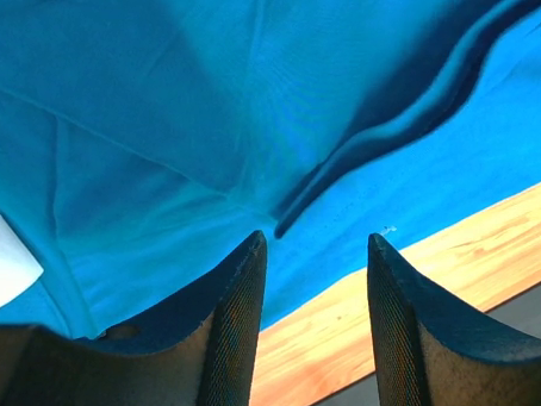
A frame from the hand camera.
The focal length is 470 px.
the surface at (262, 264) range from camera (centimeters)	14
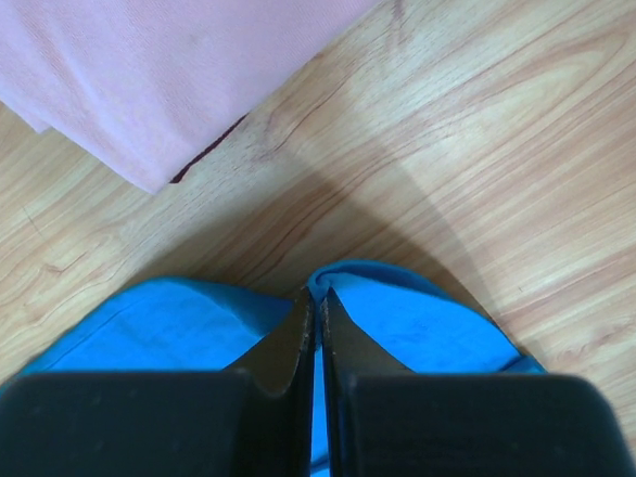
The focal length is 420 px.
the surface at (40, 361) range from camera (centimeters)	24
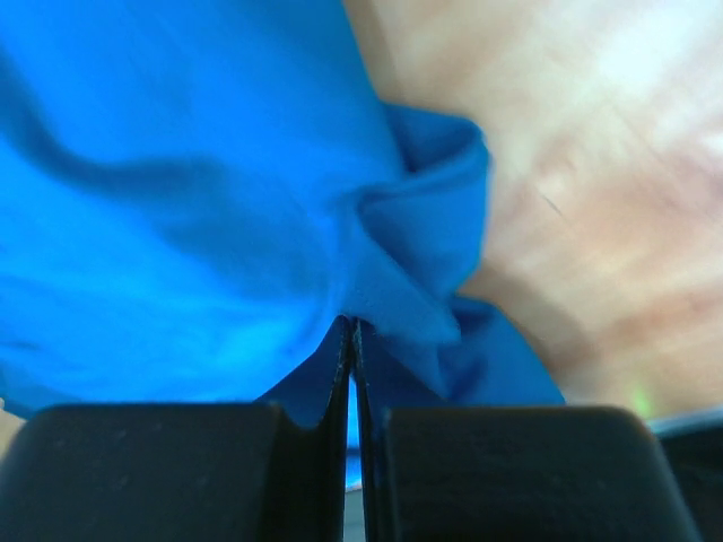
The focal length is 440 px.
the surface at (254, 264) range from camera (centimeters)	17
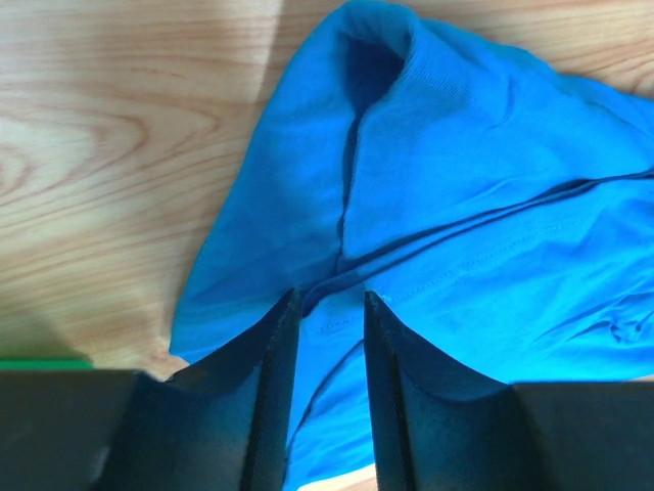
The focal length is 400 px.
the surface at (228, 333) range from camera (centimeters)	15
